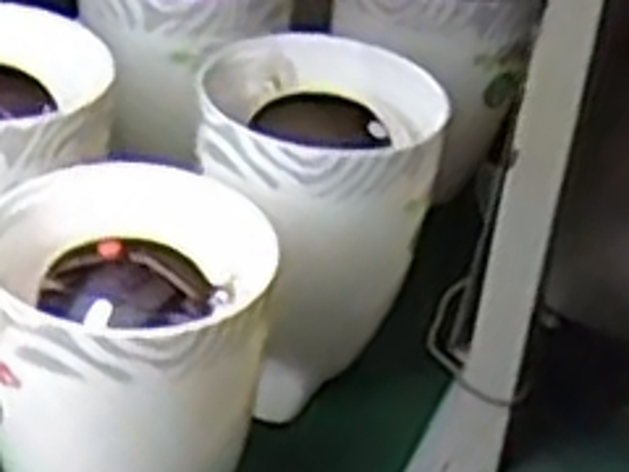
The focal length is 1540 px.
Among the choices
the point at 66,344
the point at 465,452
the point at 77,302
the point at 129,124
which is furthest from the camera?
the point at 129,124

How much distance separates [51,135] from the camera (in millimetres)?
864

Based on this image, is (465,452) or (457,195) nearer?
(465,452)

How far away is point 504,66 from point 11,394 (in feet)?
1.561

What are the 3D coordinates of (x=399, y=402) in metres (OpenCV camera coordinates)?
(0.056, 0.109, 1.012)

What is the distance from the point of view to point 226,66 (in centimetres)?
95.2

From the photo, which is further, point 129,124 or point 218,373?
point 129,124

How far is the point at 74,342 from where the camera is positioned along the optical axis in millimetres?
712

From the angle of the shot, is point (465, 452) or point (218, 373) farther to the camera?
point (465, 452)

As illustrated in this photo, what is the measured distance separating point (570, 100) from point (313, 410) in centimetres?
29.9

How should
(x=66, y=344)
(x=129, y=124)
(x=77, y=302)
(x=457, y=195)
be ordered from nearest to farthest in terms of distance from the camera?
1. (x=66, y=344)
2. (x=77, y=302)
3. (x=129, y=124)
4. (x=457, y=195)

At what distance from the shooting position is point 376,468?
3.204 feet

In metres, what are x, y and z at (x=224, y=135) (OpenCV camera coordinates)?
(-0.052, -0.058, 0.880)

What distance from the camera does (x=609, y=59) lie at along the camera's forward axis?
1044 mm

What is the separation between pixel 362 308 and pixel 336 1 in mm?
268

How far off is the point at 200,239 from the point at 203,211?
0.017 meters

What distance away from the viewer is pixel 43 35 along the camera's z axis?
0.940 m

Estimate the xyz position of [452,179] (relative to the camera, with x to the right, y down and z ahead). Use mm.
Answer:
(103, -42, 1147)

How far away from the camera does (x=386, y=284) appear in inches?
37.42

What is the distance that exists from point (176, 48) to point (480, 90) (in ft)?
0.727

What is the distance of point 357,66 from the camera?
0.984 metres

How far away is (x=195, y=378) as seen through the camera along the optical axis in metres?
0.735

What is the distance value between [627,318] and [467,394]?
0.144 metres
